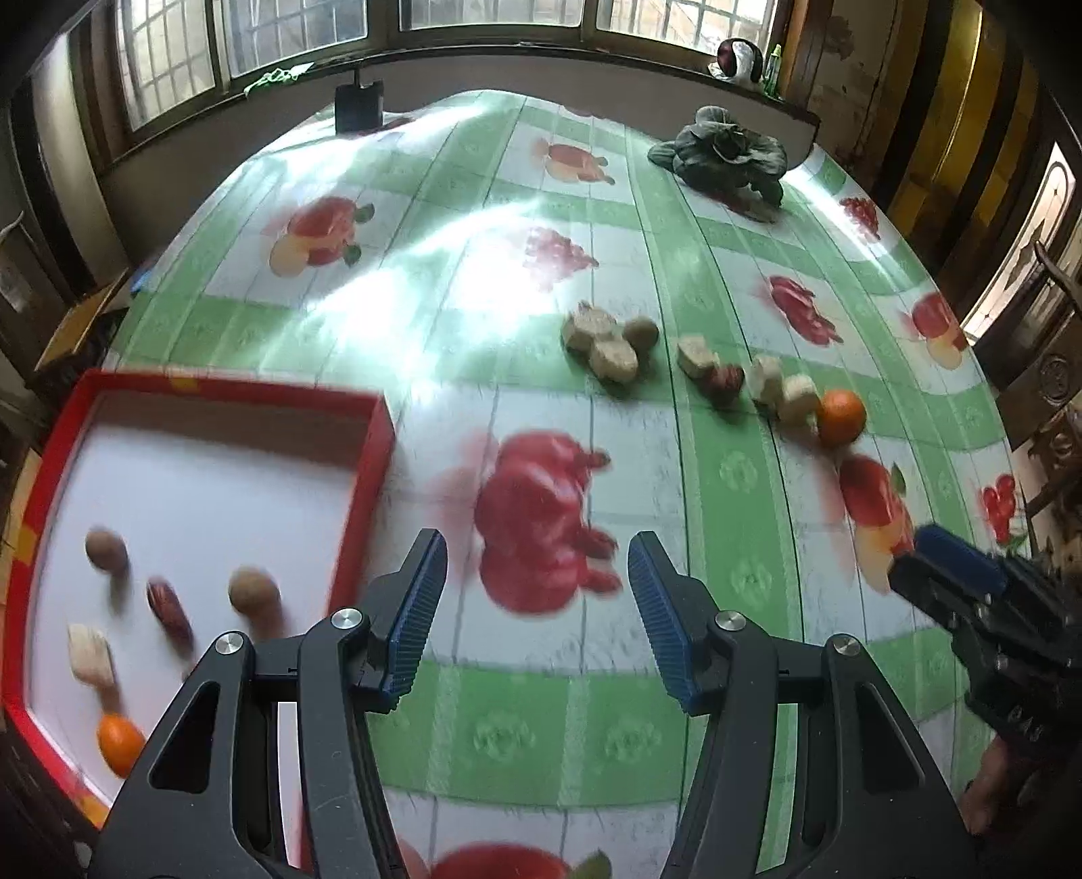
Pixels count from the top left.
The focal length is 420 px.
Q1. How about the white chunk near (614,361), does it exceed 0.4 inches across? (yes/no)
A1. yes

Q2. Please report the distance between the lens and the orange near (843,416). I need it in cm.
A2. roughly 19.1 centimeters

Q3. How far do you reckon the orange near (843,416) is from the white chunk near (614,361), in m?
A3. roughly 0.140 meters

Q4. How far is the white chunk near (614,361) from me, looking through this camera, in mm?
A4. roughly 212 millimeters

